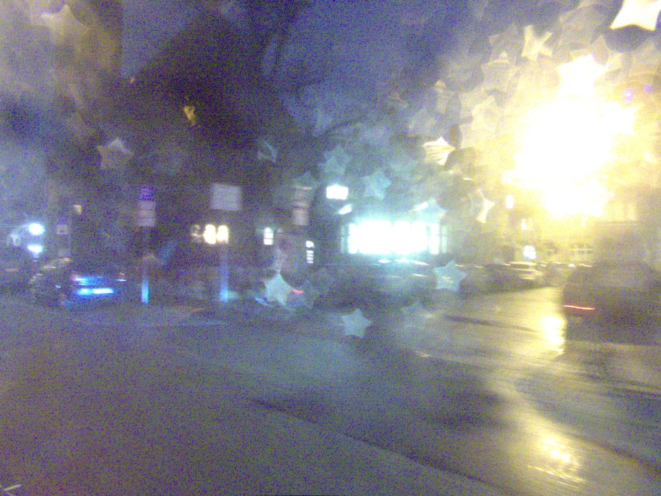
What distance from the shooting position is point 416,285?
13605mm

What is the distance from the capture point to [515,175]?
6074cm

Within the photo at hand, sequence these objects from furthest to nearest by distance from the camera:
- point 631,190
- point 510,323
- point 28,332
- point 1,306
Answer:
point 631,190 → point 1,306 → point 510,323 → point 28,332

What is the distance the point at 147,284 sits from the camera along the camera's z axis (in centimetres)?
1510

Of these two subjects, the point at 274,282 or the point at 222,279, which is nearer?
the point at 274,282

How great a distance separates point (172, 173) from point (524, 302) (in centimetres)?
2474

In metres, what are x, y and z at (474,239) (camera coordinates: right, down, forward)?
(15.41, -0.82, 45.29)

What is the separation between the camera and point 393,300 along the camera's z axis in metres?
13.4

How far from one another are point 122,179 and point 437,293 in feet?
78.2

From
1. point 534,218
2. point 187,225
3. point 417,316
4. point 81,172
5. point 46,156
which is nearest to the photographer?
point 417,316

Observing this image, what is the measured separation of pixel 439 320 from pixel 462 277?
24.0 feet

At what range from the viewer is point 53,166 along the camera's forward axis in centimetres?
3057

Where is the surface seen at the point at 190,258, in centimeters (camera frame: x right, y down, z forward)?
(-962, 68, 2782)

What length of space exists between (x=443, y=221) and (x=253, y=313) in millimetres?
24934

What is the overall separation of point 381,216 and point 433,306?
18.5 meters

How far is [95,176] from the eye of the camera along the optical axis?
27529 millimetres

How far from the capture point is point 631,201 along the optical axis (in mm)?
42353

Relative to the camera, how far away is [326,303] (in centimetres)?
1386

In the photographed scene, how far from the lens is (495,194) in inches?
1832

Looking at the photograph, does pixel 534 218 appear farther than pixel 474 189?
Yes

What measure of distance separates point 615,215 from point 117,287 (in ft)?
161

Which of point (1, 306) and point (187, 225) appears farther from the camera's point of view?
point (187, 225)

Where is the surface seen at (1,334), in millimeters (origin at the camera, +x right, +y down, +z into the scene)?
(-6408, 1640, 7656)
